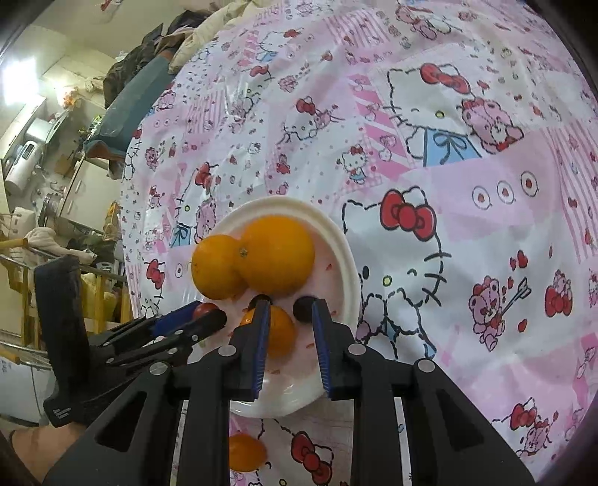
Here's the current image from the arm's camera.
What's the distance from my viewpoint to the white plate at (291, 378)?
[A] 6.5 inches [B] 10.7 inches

[A] 6.5 inches

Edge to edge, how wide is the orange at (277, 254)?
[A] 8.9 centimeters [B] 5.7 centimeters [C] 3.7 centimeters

[B] 5.7 centimeters

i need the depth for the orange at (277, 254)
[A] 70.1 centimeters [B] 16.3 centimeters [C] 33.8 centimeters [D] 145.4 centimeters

[B] 16.3 centimeters

